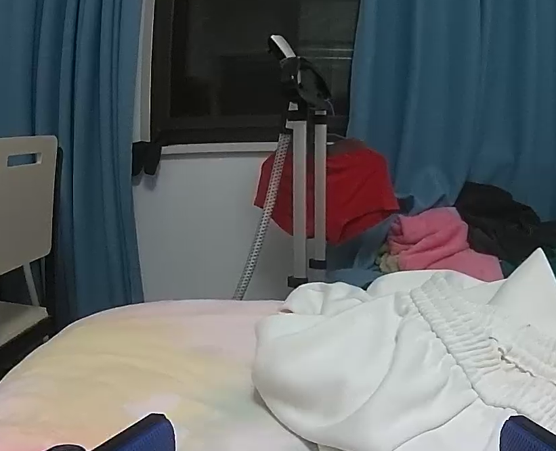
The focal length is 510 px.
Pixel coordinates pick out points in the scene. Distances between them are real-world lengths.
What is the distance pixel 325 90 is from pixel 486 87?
61.1 cm

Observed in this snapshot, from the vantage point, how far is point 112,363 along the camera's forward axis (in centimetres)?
56.7

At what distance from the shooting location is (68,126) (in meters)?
1.864

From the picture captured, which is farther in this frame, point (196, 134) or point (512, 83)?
point (196, 134)

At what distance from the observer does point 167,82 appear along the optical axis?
1.943 meters

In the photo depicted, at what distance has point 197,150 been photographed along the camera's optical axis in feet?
6.137

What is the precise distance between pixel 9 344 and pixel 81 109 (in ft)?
3.033

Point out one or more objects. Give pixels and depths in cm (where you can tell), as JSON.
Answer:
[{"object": "pastel bed sheet", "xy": [145, 369]}, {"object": "garment steamer stand", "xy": [301, 179], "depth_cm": 126.1}, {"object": "ribbed elastic waistband", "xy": [460, 331]}]

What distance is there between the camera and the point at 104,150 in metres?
1.823

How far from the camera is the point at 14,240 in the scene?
1311 millimetres

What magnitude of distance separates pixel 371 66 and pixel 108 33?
38.45 inches

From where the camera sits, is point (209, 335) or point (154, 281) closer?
point (209, 335)

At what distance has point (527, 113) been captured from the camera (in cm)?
154.3

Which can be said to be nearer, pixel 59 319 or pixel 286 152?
pixel 286 152

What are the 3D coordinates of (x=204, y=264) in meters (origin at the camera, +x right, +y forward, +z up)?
(-0.285, 1.940, -0.144)

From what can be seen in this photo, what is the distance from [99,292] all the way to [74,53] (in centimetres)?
95.3

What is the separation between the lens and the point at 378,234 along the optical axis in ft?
5.133

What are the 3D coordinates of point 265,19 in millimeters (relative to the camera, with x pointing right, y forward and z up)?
(-66, 1842, 797)
